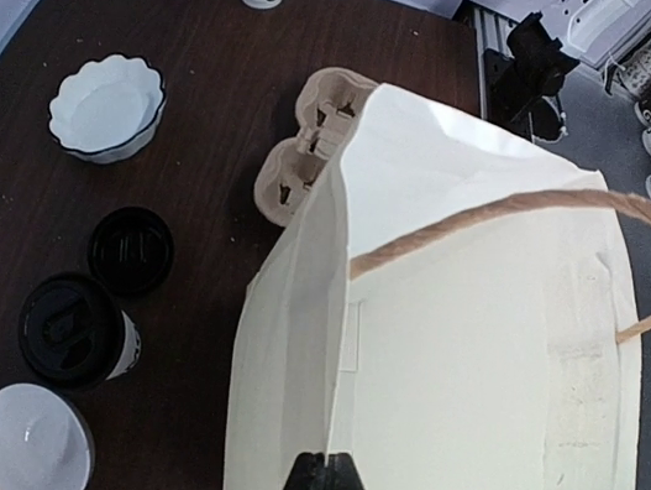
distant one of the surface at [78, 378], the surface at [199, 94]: the surface at [199, 94]
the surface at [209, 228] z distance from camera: 16.4 inches
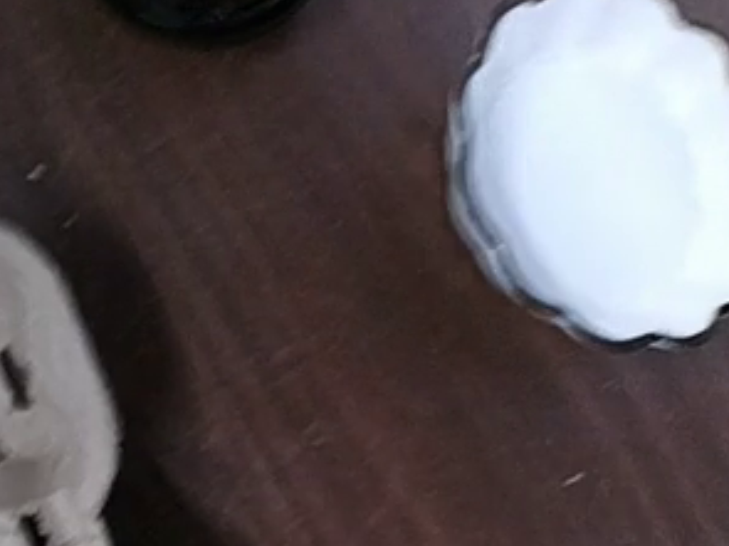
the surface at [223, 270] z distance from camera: 11.4 inches
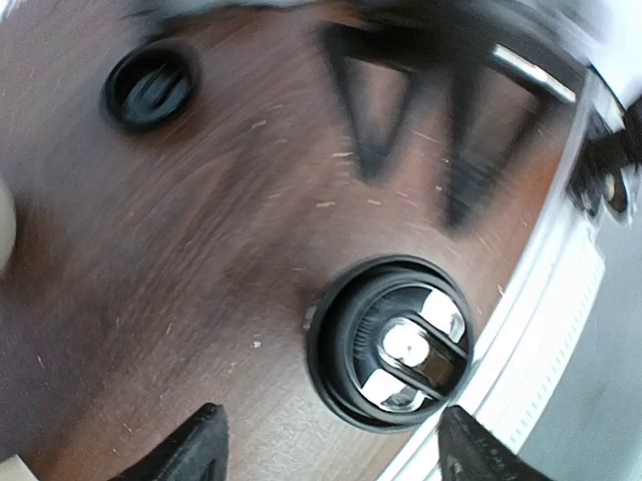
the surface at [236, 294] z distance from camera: 9.8 inches
